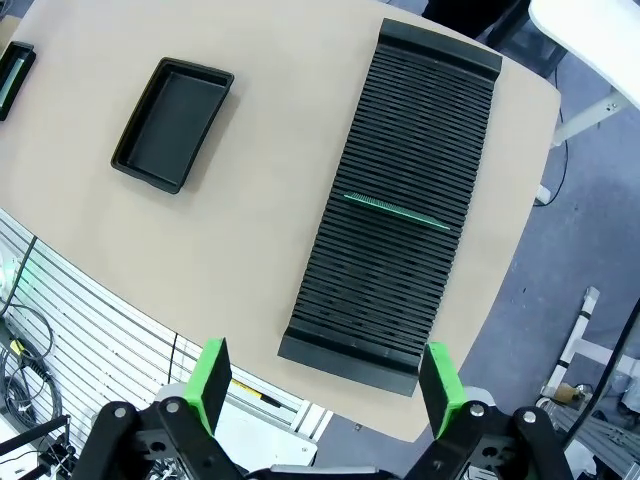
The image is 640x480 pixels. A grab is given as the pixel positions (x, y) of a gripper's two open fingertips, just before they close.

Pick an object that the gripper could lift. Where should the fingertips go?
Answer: [[134, 184], [144, 162]]

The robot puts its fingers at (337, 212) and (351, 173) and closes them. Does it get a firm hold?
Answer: No

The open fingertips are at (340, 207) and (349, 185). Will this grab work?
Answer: No

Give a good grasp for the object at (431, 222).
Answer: [[391, 222], [397, 200]]

